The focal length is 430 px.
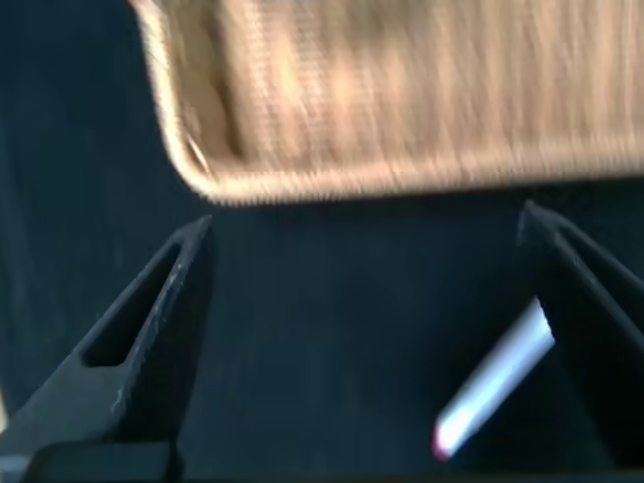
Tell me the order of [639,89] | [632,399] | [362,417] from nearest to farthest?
[632,399] < [639,89] < [362,417]

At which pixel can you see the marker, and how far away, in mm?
(494, 389), 274 mm

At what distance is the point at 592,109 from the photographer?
23.8cm

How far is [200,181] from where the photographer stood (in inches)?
7.90

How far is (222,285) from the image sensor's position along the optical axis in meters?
0.286

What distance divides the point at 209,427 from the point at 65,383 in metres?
0.257

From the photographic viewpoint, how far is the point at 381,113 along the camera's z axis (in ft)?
0.816

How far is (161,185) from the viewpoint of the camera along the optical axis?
276 mm

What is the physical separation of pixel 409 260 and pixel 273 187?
11.1 cm

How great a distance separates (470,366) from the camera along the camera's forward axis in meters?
0.280

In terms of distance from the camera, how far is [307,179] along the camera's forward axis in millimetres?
199

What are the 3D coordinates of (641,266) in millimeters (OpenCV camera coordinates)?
(196, 15, 258)

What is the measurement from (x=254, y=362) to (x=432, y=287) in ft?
0.422

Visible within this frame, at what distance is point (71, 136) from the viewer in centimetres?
27.4

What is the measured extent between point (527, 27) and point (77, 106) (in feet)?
0.883

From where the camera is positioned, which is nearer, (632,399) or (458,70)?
(632,399)

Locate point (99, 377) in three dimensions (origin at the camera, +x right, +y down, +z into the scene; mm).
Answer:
(-38, 24, 76)

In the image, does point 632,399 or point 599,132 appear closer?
point 632,399
